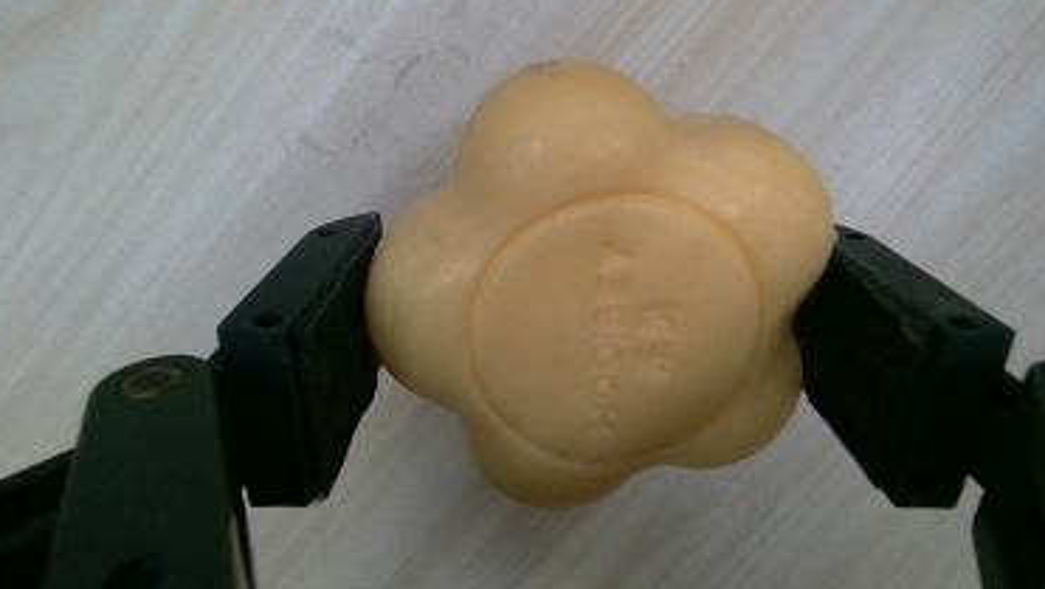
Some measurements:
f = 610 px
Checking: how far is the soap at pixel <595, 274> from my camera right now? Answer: 7.5 cm.
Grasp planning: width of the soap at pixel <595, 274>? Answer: 6.0 cm.
